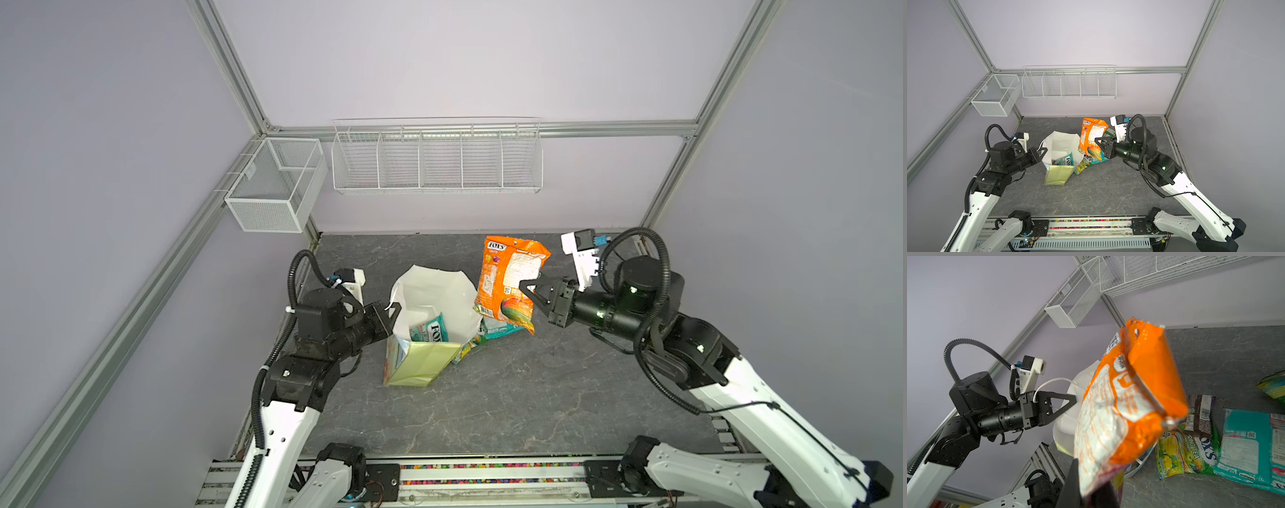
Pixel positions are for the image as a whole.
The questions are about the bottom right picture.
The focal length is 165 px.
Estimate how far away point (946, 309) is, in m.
0.540
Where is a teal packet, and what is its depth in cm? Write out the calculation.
Pixel: (1265, 451)
Endpoints: (1265, 490), (1279, 414)
Apparent size = √((1279 − 1265)² + (490 − 414)²) = 77 px
Actual size ≈ 14.3 cm
Distance from the camera = focal length × actual size ÷ apparent size = 165 × 14.3 ÷ 77 = 30.6 cm
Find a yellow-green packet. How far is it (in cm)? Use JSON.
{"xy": [1184, 451], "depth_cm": 39.1}
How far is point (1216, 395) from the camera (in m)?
0.449
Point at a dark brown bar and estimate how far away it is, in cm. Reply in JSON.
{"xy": [1200, 413], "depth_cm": 42.5}
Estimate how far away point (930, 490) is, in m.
0.310
